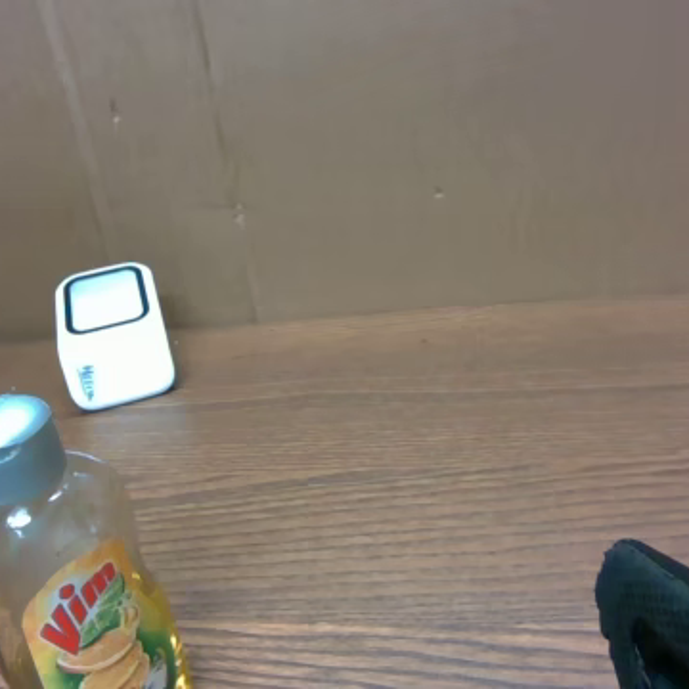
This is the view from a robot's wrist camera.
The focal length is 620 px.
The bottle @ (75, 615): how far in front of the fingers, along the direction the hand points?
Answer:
Something like 8.3 cm.
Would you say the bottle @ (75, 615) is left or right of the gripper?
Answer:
Left!
